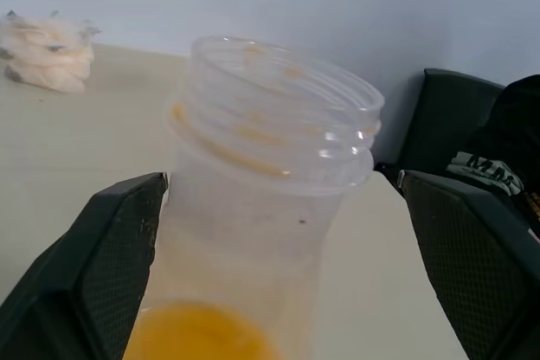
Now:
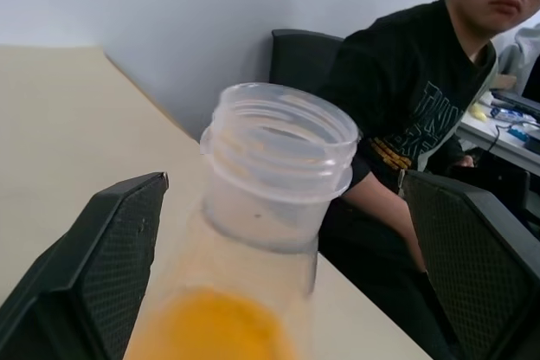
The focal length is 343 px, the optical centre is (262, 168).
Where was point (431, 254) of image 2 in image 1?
on the gripper
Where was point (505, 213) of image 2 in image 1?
on the gripper
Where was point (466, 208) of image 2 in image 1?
on the gripper
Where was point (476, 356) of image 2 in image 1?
on the gripper
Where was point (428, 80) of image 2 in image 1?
out of view
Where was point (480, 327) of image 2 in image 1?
on the gripper
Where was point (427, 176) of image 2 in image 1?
on the gripper
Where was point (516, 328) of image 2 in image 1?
on the gripper
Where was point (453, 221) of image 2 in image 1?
on the gripper
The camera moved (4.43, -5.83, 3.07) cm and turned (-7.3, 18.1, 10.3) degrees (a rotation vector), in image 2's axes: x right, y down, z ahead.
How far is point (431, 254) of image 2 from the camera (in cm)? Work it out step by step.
Match in image 1: it moves with the camera, so can't triangulate
Depth by eye: about 8.4 cm
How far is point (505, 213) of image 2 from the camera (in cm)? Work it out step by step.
Match in image 1: it moves with the camera, so can't triangulate
Depth by eye: about 6.8 cm
